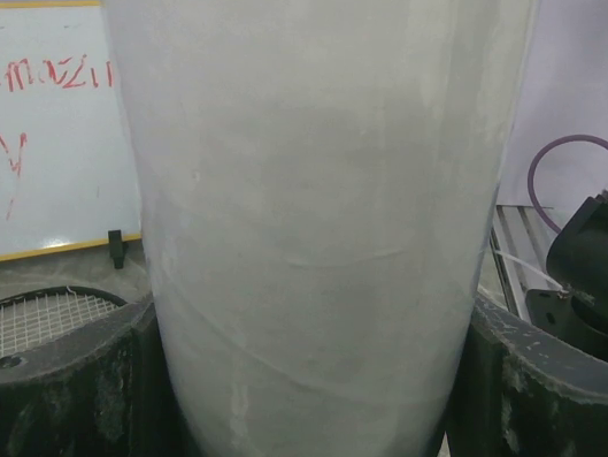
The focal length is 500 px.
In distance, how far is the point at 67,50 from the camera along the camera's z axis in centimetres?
57.1

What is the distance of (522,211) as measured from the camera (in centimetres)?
64.5

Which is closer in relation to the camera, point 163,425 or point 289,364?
point 289,364

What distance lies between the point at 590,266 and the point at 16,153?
22.14 inches

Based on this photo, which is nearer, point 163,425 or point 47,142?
point 163,425

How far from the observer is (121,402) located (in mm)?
87

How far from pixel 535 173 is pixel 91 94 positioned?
552 mm

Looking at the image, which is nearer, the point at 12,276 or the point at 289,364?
the point at 289,364

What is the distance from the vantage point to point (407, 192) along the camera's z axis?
0.211ft

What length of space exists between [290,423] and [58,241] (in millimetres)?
535

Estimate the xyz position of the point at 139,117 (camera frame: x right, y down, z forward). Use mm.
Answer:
(-22, -15, 68)

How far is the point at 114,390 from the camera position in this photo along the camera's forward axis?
0.084 m

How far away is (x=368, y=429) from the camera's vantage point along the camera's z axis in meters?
0.085

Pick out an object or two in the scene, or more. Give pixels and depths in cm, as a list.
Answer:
- tube (317, 199): 6.3 cm

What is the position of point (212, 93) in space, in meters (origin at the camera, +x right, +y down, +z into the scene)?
(-0.011, -0.016, 0.059)

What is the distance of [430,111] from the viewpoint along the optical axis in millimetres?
60

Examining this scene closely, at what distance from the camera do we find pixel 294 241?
0.066 m
